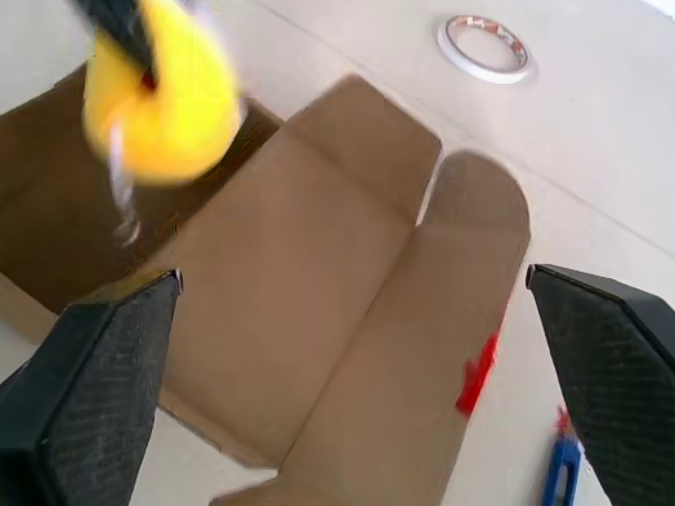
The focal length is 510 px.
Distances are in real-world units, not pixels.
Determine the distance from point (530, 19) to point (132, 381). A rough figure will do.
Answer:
57 centimetres
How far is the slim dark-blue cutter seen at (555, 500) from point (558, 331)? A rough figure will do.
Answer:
19 centimetres
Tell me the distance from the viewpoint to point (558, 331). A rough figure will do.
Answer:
9 centimetres
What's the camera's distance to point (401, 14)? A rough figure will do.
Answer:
48 centimetres
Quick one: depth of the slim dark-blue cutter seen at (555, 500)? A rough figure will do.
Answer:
24 centimetres
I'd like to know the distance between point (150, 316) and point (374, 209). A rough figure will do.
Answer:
22 centimetres
